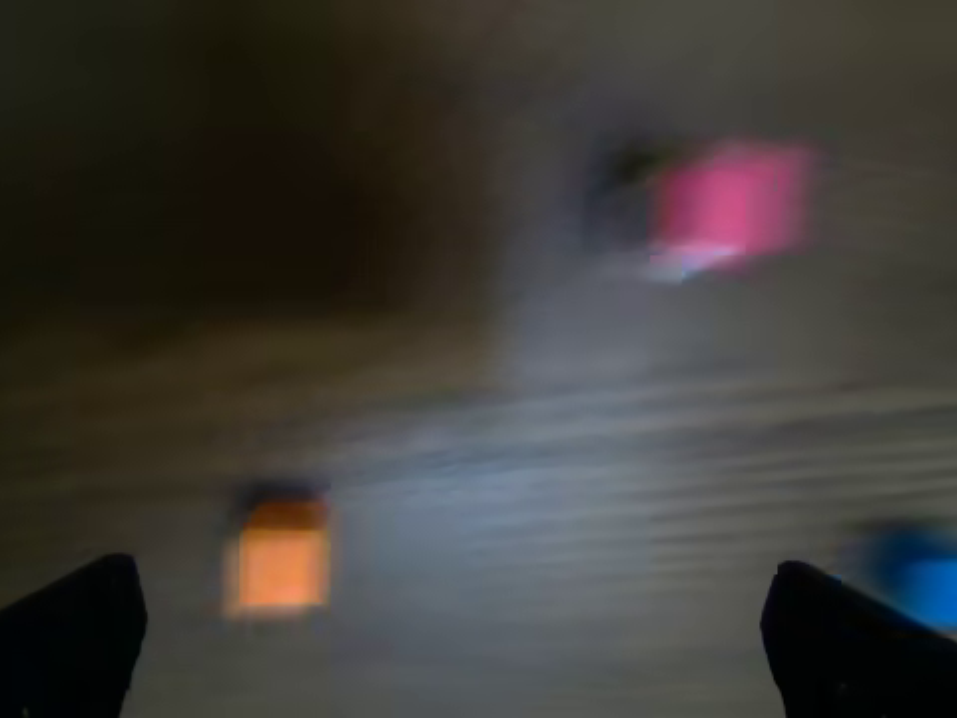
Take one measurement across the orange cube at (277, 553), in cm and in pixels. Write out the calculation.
Physical size ≈ 4.4 cm
Edges: (277, 487), (277, 615)
Size in the image = 615 − 487 = 128 px
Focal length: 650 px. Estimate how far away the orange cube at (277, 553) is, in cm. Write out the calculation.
Distance = focal length × physical size / size in the image = 650 × 4.4 / 128 = 22.3 cm
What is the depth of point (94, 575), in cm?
8.9
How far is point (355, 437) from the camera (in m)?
0.232
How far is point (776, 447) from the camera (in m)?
0.255
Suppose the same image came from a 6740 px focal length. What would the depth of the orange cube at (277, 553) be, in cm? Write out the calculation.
Distance = focal length × physical size / size in the image = 6740 × 4.4 / 128 = 231.7 cm
